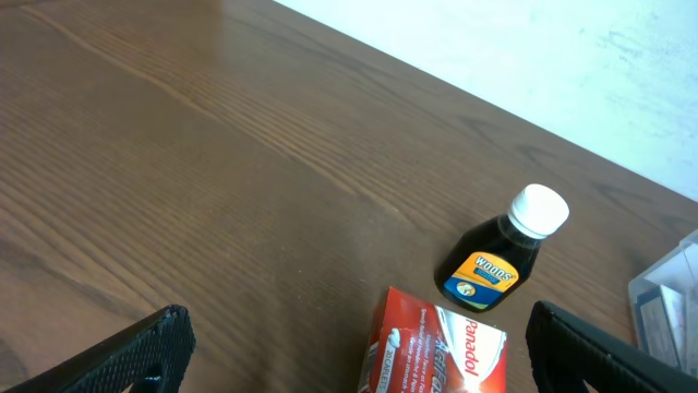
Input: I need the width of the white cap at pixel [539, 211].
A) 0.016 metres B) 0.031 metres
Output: B) 0.031 metres
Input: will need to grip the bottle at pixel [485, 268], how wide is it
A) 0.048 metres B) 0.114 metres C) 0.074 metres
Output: A) 0.048 metres
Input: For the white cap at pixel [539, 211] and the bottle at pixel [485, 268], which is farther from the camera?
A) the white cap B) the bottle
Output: B) the bottle
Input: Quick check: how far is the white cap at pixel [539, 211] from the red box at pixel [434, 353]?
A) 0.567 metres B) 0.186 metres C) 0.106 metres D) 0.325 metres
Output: C) 0.106 metres
